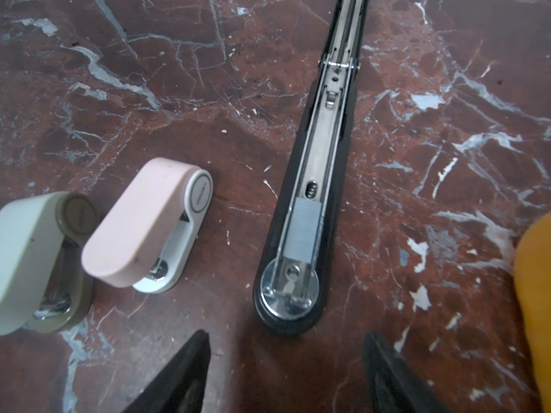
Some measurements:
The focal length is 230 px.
<question>Which one is more distant from the lens: the surface at (419, 375) or the surface at (277, 188)?</question>
<answer>the surface at (277, 188)</answer>
<question>What's the depth to the surface at (507, 190)?</question>
<answer>~13.1 centimetres</answer>
<question>what is distance between the surface at (27, 162) and the surface at (290, 157)</question>
<answer>~18.4 centimetres</answer>
<question>For this image, determine the depth of the surface at (219, 153).</question>
<answer>~15.8 centimetres</answer>
<question>Camera distance of the surface at (176, 379)?</question>
<answer>~6.9 centimetres</answer>
<question>Distance of the surface at (277, 188) relative to the surface at (507, 190)?</question>
<answer>~13.4 centimetres</answer>
<question>Depth reading at the surface at (27, 162)?</question>
<answer>~16.9 centimetres</answer>
<question>How far away from the viewer does the surface at (290, 157) sit?</question>
<answer>~15.1 centimetres</answer>
